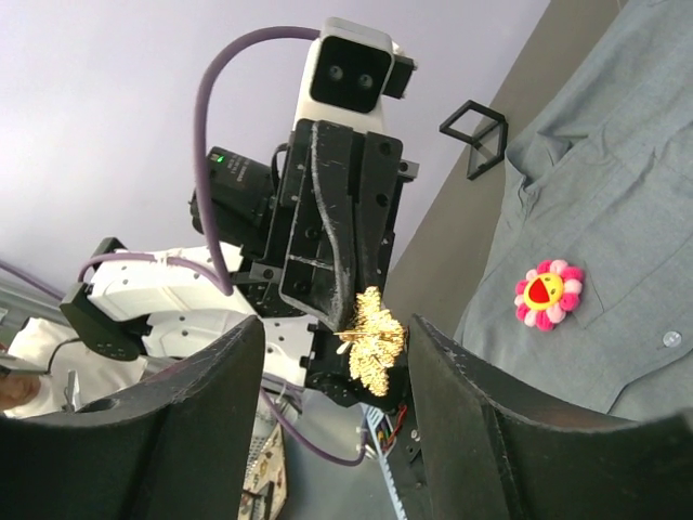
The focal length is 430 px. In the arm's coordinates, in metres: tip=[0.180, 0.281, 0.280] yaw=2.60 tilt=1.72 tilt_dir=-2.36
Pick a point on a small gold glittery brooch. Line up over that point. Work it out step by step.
Small gold glittery brooch: pixel (374, 343)
Where the gripper would land: (370, 337)
Offset right in the picture: about -0.001 m
Offset up in the picture: about -0.003 m
Picture right, in the arm's axes = (cos(yaw), sin(yaw)) = (cos(2.60), sin(2.60)) = (-0.857, 0.516)
Picture up, in the arm's axes = (-sin(yaw), cos(yaw)) = (-0.516, -0.857)
Move = offset right * picture right + offset up * picture up = -0.001 * (-0.857, 0.516) + (-0.003) * (-0.516, -0.857) = (0.002, 0.002) m
Goal = tip + move = (0.180, 0.281) + (0.002, 0.002) = (0.182, 0.283) m
Distance to move = sqrt(0.002^2 + 0.002^2) = 0.003 m
Lined up before moving (within 0.02 m)? 0.003 < 0.02, so yes
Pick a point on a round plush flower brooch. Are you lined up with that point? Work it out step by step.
Round plush flower brooch: pixel (549, 289)
Where the gripper would land: (370, 337)
Offset right in the picture: about -0.014 m (measured in the arm's xy plane; from this camera angle, the point appears right of the landing spot)
Offset up in the picture: about 0.203 m
Picture right, in the arm's axes = (cos(yaw), sin(yaw)) = (cos(2.60), sin(2.60)) = (-0.857, 0.516)
Picture up, in the arm's axes = (-sin(yaw), cos(yaw)) = (-0.516, -0.857)
Move = offset right * picture right + offset up * picture up = -0.014 * (-0.857, 0.516) + 0.203 * (-0.516, -0.857) = (-0.093, -0.181) m
Goal = tip + move = (0.180, 0.281) + (-0.093, -0.181) = (0.087, 0.100) m
Distance to move = sqrt((-0.093)^2 + (-0.181)^2) = 0.203 m
Lined up (within 0.02 m)? 0.203 >= 0.02, so no
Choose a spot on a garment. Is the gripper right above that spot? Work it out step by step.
Garment: pixel (598, 197)
Where the gripper would land: (370, 337)
Offset right in the picture: about 0.072 m
Offset up in the picture: about 0.260 m
Picture right, in the arm's axes = (cos(yaw), sin(yaw)) = (cos(2.60), sin(2.60)) = (-0.857, 0.516)
Picture up, in the arm's axes = (-sin(yaw), cos(yaw)) = (-0.516, -0.857)
Move = offset right * picture right + offset up * picture up = 0.072 * (-0.857, 0.516) + 0.260 * (-0.516, -0.857) = (-0.196, -0.186) m
Goal = tip + move = (0.180, 0.281) + (-0.196, -0.186) = (-0.016, 0.095) m
Distance to move = sqrt((-0.196)^2 + (-0.186)^2) = 0.270 m
Lined up (within 0.02 m)? 0.270 >= 0.02, so no
